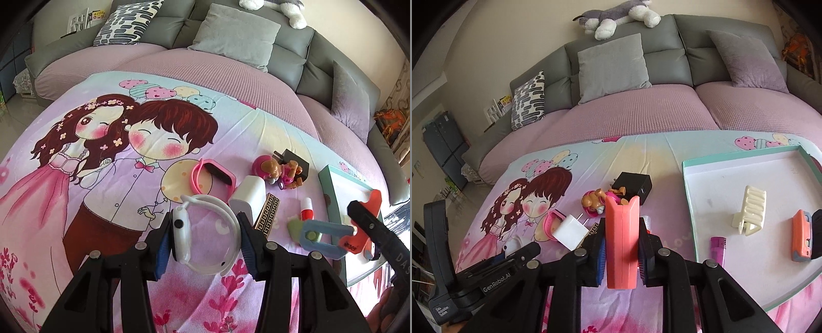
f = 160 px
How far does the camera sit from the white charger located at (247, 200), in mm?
149
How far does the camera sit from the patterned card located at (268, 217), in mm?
172
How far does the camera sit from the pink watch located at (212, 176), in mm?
202
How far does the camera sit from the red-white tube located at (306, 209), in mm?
186
